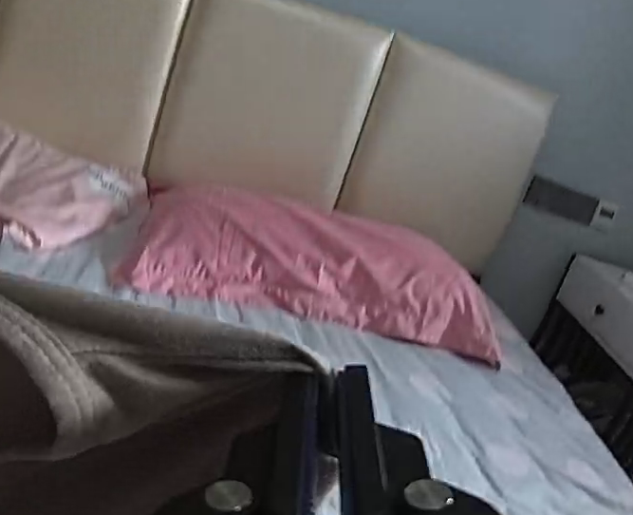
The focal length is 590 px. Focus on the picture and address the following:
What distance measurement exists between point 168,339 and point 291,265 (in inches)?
37.04

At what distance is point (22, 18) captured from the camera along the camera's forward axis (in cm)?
115.1

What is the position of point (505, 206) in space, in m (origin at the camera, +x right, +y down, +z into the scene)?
(0.500, -0.132, 1.486)

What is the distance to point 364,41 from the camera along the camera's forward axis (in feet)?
4.21

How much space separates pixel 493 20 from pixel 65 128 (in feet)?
3.62

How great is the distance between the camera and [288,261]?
1.07 meters

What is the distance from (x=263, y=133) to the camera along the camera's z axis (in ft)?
4.37

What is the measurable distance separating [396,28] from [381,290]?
684 mm

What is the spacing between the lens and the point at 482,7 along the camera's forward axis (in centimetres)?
135.4

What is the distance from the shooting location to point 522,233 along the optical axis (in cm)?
161.4

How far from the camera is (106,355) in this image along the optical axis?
0.12 m

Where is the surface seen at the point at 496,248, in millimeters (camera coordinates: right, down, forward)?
(493, -22, 1545)

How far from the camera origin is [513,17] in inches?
54.02

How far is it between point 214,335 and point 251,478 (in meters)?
0.04

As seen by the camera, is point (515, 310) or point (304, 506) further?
point (515, 310)

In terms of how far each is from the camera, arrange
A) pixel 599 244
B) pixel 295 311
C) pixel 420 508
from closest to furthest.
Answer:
pixel 420 508, pixel 295 311, pixel 599 244

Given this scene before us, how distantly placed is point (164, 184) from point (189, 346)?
1286 millimetres

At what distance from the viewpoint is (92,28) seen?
1.19m

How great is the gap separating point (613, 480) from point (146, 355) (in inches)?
36.52

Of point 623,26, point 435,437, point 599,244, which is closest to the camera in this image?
point 435,437

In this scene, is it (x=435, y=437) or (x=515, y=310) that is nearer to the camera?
(x=435, y=437)

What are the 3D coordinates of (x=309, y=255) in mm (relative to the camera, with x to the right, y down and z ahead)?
(-12, -4, 1087)
